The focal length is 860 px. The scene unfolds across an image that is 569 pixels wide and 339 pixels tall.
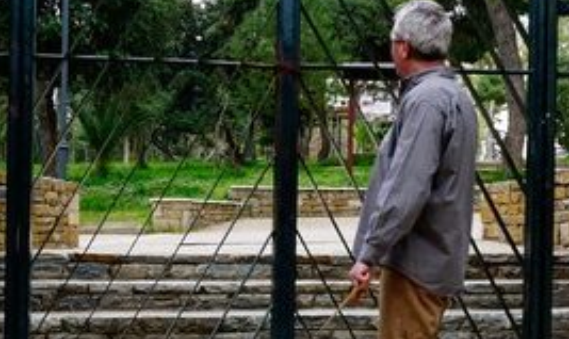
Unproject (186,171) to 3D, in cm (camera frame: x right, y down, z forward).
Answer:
(-238, 6, 2076)

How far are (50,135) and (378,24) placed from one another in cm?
980

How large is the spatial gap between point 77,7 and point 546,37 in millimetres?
13968

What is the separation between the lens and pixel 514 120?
14505 millimetres

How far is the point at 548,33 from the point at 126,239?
7.84 meters

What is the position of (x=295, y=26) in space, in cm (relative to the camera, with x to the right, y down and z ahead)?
(4, -61, 377)

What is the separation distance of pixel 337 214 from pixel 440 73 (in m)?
13.9

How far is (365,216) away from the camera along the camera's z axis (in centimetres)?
333

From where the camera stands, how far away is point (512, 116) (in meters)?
14.6

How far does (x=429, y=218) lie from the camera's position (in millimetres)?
3246

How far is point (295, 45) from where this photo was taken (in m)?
3.76

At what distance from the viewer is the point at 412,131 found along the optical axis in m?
3.17

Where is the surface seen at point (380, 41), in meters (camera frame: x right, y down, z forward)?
(2.83, -3.78, 26.36)

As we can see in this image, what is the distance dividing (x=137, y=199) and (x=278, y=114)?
1423 cm

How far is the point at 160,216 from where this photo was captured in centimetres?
1424

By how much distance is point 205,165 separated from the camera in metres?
23.0

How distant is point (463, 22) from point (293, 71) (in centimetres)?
1284

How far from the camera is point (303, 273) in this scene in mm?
6614
